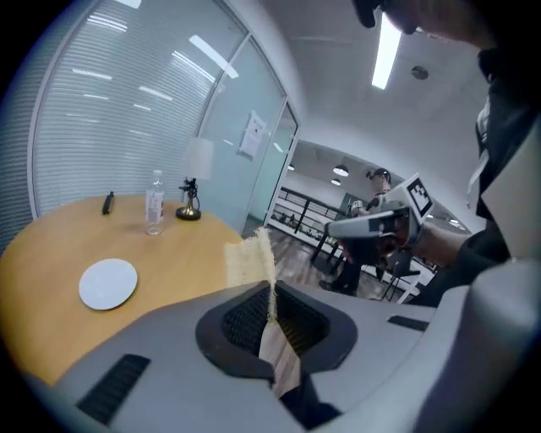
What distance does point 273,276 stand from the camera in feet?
0.366

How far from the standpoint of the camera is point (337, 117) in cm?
220.4

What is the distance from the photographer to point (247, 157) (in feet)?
5.169

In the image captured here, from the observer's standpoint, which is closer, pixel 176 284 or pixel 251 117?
pixel 176 284

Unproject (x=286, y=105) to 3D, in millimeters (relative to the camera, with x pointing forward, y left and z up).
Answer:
(1834, -276, 2006)

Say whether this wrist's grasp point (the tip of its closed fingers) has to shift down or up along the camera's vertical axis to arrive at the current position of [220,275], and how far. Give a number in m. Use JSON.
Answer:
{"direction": "down", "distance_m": 0.123}

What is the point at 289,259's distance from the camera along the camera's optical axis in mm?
2097

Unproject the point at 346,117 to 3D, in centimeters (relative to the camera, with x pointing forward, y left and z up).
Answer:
(211.5, -164.2, 217.0)

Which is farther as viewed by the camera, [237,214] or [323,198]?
[323,198]

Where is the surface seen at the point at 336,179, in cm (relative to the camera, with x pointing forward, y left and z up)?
(361.7, -202.6, 117.3)

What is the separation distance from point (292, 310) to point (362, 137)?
3.276 m

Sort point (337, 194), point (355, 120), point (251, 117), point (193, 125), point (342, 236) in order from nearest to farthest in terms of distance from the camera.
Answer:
1. point (342, 236)
2. point (193, 125)
3. point (251, 117)
4. point (355, 120)
5. point (337, 194)

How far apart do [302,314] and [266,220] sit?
3.090 metres

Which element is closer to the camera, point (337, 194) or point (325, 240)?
point (325, 240)

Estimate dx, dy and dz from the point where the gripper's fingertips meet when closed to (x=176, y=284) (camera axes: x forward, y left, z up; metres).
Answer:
(0.150, 0.249, -0.118)

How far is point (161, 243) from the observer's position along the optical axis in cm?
36.2

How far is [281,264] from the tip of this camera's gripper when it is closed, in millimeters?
1894

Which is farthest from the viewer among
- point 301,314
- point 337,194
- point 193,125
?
point 337,194

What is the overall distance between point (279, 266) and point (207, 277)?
1.609 m

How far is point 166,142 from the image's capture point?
68.2 centimetres

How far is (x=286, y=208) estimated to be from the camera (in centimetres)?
347.2

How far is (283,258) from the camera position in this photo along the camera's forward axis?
6.796 ft

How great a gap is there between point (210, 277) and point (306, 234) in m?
3.225

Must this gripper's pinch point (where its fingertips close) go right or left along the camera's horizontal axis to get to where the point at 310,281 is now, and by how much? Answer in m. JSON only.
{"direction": "right", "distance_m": 0.559}

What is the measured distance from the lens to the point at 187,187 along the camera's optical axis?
1.859ft

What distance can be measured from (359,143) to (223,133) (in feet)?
8.765

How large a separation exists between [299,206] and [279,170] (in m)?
1.160
